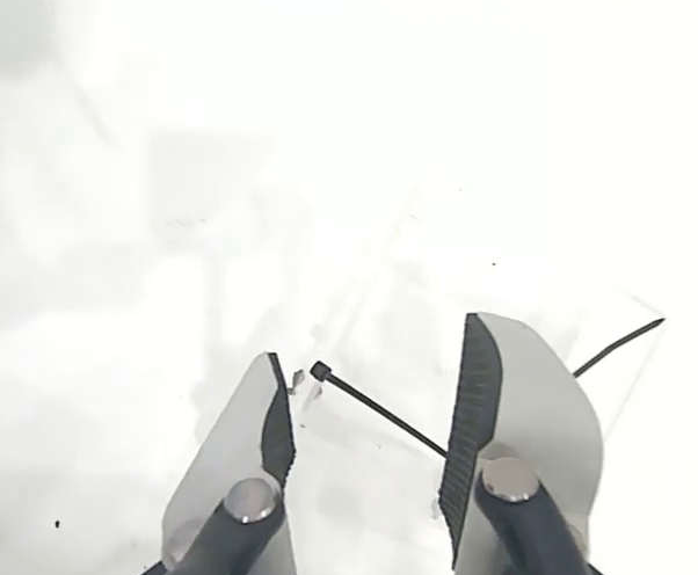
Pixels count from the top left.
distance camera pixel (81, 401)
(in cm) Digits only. 19.4
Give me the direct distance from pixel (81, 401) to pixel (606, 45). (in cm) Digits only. 23.4
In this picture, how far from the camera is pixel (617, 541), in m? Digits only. 0.221
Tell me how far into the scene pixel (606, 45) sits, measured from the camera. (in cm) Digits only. 21.9
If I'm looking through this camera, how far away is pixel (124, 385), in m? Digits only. 0.196
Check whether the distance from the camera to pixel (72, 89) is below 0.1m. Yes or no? No.
